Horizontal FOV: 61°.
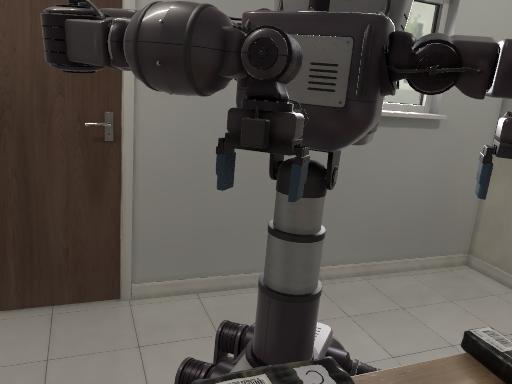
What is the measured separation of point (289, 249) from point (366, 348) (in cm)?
151.0

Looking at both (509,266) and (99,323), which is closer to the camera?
(99,323)

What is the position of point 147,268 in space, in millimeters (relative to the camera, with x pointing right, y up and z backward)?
(-632, -446, -2516)

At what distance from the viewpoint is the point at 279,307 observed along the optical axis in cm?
103.5

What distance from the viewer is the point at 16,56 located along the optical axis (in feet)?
6.574

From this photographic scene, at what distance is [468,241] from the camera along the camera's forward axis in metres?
3.461

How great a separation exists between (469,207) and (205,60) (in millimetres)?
3314

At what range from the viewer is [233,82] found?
7.912 ft

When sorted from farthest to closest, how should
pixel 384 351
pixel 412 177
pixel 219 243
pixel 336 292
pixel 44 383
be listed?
pixel 412 177 → pixel 336 292 → pixel 219 243 → pixel 384 351 → pixel 44 383

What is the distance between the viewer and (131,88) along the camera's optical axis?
7.251 ft

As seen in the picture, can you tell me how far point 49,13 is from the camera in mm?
649

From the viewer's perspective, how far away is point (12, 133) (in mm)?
2081

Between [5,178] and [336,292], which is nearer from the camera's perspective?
[5,178]

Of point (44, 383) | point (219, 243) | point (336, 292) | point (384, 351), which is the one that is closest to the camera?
point (44, 383)

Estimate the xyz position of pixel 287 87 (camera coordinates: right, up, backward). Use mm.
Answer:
(65, 216, -892)

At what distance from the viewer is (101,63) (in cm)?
62.0

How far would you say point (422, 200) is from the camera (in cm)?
316.4

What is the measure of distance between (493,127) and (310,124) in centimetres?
289.1

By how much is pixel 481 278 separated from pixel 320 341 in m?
2.560

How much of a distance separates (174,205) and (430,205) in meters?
1.909

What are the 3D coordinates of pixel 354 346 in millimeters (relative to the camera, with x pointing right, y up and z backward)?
(517, -810, -2264)

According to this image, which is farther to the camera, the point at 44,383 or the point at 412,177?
the point at 412,177

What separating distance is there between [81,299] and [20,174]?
30.27 inches
